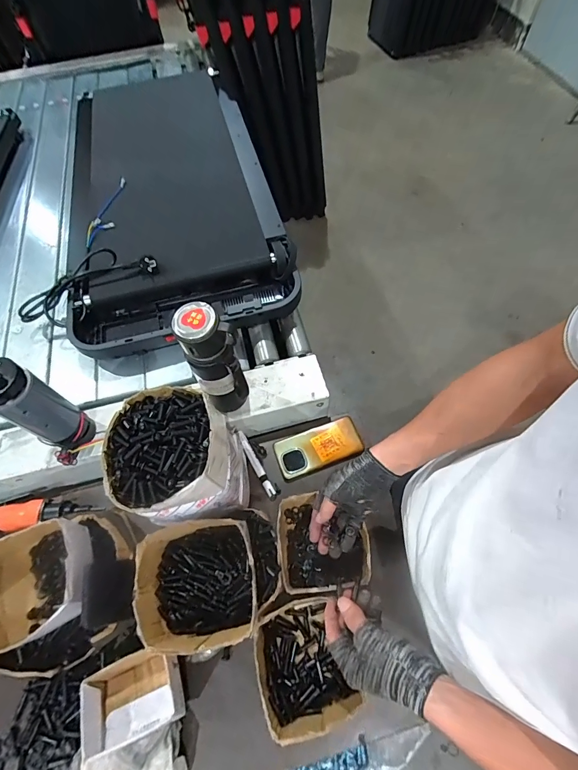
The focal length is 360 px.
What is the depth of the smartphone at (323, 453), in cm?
69.5
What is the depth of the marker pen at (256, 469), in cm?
68.0
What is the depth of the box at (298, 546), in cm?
59.5
